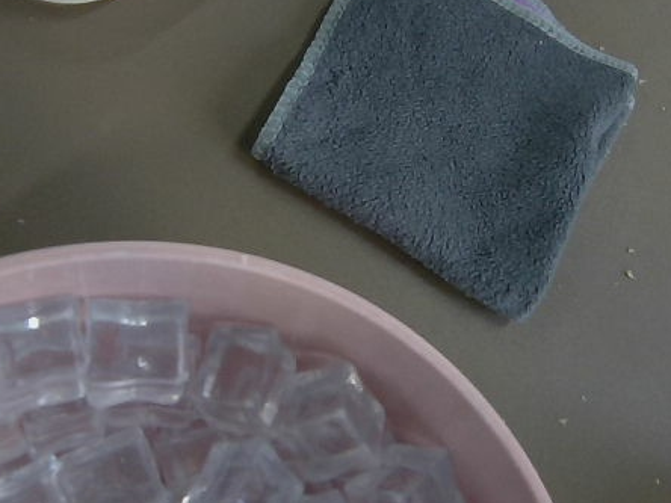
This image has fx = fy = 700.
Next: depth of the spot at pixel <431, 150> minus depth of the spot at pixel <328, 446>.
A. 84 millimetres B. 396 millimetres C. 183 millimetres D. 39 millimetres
A
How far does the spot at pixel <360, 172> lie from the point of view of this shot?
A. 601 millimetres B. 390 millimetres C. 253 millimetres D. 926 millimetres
C
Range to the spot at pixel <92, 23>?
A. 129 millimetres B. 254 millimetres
B
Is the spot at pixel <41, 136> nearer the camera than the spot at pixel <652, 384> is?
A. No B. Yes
B
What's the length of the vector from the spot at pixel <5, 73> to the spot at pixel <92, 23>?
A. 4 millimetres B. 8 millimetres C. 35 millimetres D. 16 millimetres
C
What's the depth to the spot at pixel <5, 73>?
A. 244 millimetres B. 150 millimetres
A
